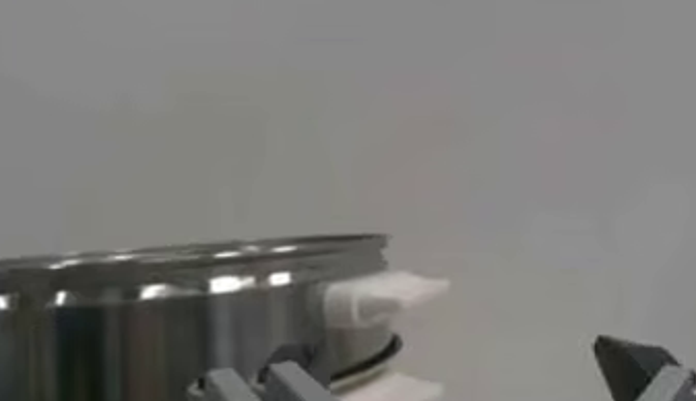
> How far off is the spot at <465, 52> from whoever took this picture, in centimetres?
Around 71.2 centimetres.
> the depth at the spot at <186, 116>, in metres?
The depth is 0.824 metres.
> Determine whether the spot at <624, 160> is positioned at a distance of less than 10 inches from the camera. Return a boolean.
False
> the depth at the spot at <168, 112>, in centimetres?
Its depth is about 83.3 centimetres.
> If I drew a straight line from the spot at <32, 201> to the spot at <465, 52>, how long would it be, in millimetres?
Around 564 millimetres, point to point.
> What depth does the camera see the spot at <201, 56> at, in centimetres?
I'd estimate 81.8 centimetres.
